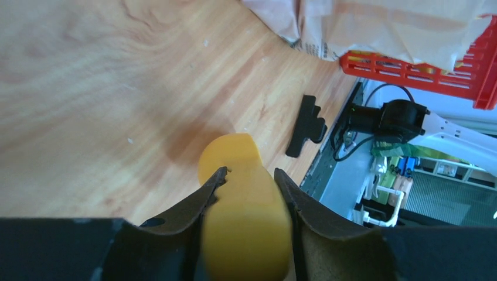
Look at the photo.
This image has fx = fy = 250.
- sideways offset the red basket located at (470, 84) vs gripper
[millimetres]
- right 328 mm
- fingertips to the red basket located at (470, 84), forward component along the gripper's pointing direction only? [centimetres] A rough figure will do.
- approximately 23 cm
